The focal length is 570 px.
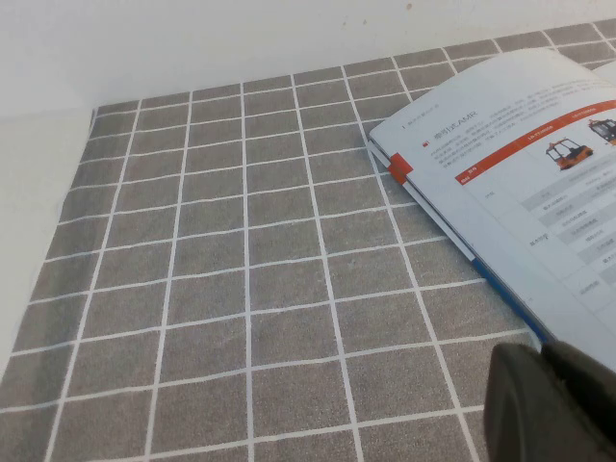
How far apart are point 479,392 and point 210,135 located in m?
0.32

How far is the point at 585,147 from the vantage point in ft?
1.16

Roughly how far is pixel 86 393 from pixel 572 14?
0.54 meters

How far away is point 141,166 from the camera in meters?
0.47

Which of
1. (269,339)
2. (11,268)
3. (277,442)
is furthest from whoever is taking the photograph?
(11,268)

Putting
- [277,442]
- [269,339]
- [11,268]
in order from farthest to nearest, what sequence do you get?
[11,268] → [269,339] → [277,442]

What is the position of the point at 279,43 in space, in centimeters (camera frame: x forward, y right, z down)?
(54.8, -2.8, -18.0)

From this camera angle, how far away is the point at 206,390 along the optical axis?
0.975 feet

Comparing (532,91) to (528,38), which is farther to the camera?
(528,38)

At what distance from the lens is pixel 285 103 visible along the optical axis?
0.53m

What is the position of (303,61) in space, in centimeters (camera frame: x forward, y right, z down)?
(56.4, -0.6, -16.8)

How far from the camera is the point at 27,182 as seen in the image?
1.566 feet

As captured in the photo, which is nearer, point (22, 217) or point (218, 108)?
point (22, 217)

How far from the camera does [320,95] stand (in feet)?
1.74

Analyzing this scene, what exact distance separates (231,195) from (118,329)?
0.13m

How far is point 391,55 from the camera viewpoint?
0.57 meters

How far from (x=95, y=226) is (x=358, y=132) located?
0.22 m

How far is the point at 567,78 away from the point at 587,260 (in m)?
0.17

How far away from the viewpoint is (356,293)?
335 millimetres

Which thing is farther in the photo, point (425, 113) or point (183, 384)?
point (425, 113)

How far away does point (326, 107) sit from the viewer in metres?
0.51

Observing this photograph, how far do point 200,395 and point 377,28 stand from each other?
396 millimetres

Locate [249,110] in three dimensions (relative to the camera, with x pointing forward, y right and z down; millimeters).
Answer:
(526, -54, -113)
